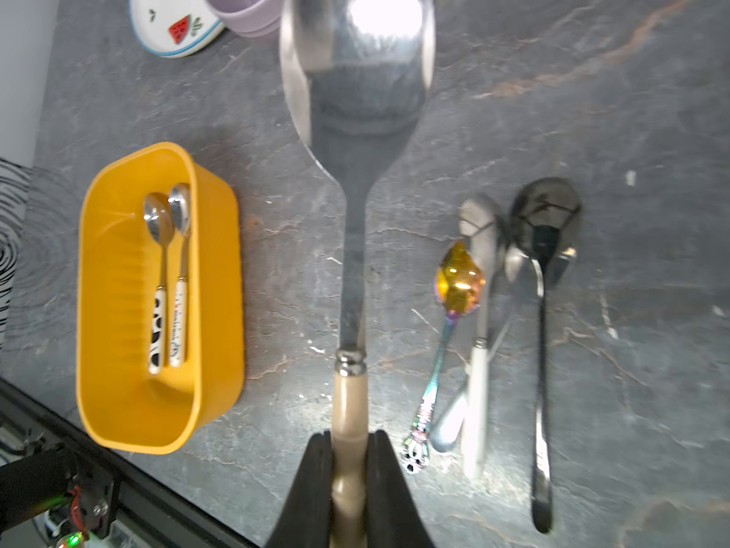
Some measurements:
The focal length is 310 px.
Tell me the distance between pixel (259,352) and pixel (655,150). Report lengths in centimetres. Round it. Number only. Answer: 32
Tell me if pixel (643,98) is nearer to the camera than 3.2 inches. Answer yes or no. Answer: No.
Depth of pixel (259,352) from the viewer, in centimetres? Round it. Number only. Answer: 29
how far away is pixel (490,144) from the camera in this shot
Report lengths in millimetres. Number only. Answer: 230
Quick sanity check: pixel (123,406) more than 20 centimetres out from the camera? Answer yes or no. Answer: Yes.
